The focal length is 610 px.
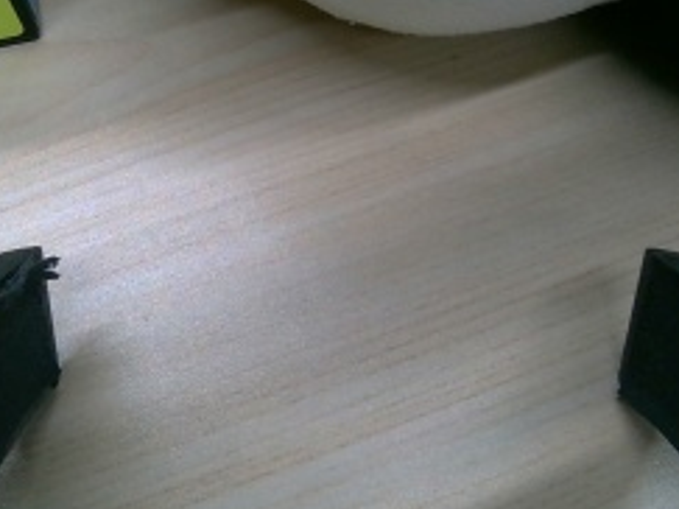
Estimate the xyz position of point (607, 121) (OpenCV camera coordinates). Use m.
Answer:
(0.053, -0.027, 0.126)

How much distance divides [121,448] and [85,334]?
2.0 centimetres

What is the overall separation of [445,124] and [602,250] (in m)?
0.04

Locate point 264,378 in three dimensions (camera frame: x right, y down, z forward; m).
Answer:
(-0.013, 0.020, 0.099)

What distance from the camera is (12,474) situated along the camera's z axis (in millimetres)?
90

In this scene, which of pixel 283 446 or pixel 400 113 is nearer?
pixel 283 446

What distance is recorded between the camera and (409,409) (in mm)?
100

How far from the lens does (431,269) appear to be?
0.11m

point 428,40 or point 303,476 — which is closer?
point 303,476

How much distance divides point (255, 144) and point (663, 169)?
0.08 metres

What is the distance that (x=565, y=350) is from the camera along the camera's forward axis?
0.11 metres

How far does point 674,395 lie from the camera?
83mm

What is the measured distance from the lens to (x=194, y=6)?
0.13 metres

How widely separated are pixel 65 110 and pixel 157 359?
0.183 feet

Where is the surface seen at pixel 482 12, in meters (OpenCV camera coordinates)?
(0.022, -0.038, 0.097)

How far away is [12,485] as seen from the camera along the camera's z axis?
8.9cm

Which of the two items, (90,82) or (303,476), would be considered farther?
(90,82)

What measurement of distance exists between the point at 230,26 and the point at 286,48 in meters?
0.01

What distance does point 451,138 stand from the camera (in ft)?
0.40

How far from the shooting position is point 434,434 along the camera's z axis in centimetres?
9.8

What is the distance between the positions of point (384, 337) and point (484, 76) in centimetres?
6.1
